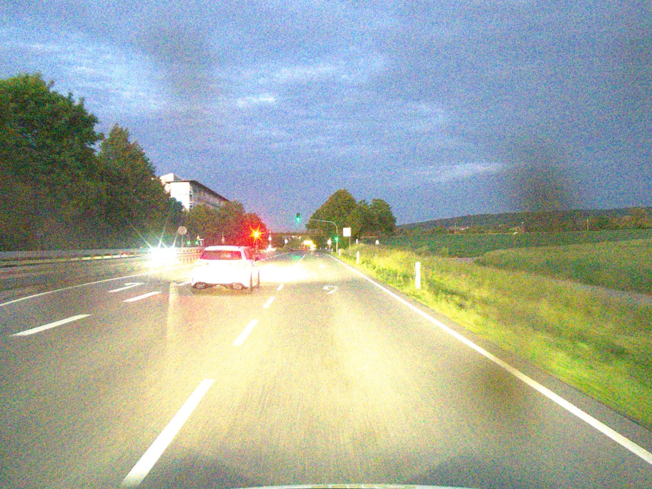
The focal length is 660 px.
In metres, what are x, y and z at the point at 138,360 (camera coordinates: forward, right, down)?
(8.62, -2.45, 1.45)

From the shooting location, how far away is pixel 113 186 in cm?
6861

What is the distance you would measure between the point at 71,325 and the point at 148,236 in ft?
225

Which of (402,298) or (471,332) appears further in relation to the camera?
(402,298)

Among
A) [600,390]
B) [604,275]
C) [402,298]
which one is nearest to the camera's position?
[600,390]

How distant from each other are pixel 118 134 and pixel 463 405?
237 ft

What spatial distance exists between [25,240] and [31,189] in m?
7.04

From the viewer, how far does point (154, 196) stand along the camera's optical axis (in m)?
74.1

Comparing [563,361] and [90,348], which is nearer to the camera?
[563,361]

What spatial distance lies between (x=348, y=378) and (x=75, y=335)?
5579 mm

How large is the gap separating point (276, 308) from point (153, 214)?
2400 inches

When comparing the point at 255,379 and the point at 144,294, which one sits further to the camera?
the point at 144,294

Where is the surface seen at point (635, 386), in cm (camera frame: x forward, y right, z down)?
(687, 323, 142)

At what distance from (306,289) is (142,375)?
48.1 feet

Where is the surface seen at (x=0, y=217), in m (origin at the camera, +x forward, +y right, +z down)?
(40.69, -20.12, -1.59)

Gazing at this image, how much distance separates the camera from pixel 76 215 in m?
54.2

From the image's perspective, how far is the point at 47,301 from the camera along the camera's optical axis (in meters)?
17.2

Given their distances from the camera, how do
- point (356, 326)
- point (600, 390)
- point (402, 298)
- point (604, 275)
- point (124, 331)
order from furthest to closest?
point (604, 275), point (402, 298), point (356, 326), point (124, 331), point (600, 390)

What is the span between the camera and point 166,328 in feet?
39.3

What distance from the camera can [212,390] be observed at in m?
6.98

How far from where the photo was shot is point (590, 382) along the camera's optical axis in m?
7.32

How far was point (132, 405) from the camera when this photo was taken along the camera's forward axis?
20.6 ft

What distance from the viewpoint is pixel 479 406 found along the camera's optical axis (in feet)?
21.0
